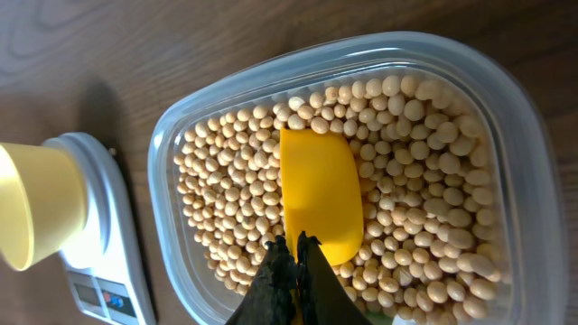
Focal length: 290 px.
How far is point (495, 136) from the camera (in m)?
0.082
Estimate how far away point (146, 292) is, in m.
0.301
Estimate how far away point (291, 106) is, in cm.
12.4
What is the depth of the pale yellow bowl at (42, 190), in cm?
26.1
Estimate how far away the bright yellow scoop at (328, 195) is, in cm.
11.8
